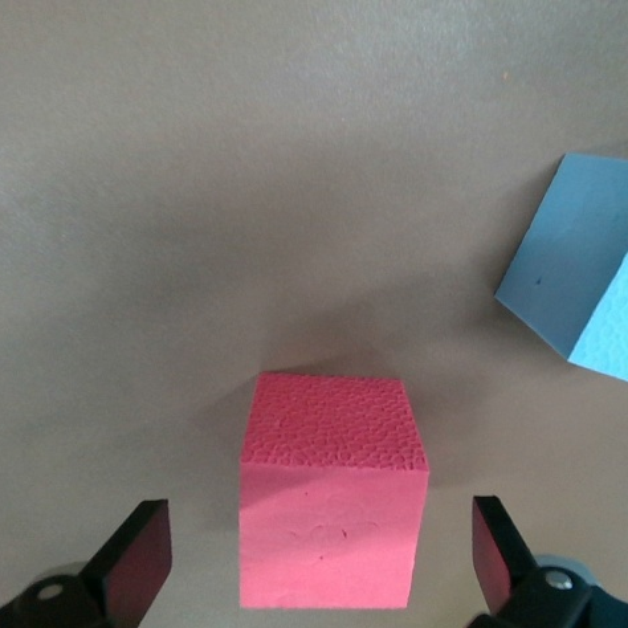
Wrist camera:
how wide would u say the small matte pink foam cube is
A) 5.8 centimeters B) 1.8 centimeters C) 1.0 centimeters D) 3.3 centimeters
A) 5.8 centimeters
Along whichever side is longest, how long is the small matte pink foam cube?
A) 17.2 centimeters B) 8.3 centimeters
B) 8.3 centimeters
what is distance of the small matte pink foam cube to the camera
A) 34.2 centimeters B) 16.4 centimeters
B) 16.4 centimeters
